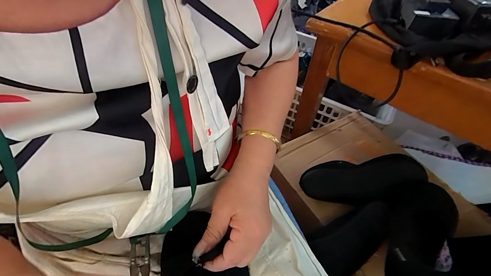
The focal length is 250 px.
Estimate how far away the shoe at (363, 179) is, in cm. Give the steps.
Opposite edges: (300, 188), (426, 173)
Actual size across the view ~ 26.7 cm
Apparent size = sqrt((426 - 300)**2 + (188 - 173)**2) = 127 px
Distance = focal length * actual size / apparent size = 250 * 26.7 / 127 = 52.6 cm
